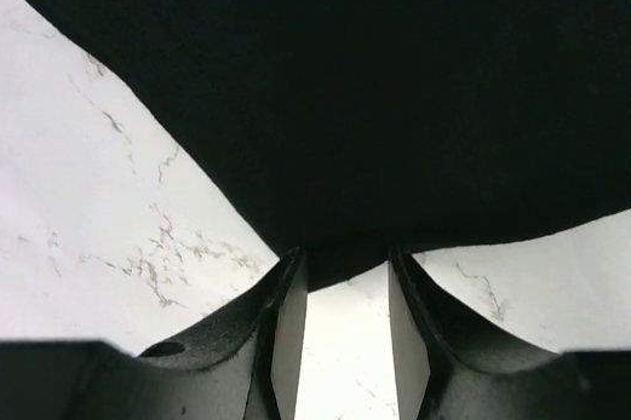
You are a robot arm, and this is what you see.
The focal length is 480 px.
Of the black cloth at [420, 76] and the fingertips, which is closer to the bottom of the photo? The fingertips are nearer the bottom of the photo than the black cloth at [420, 76].
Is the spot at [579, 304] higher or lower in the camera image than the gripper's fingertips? In the camera image, the spot at [579, 304] appears lower than the gripper's fingertips.
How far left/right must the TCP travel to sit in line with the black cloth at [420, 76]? Roughly 1.9 cm right for the black cloth.
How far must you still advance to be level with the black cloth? Looks like 1.6 cm.
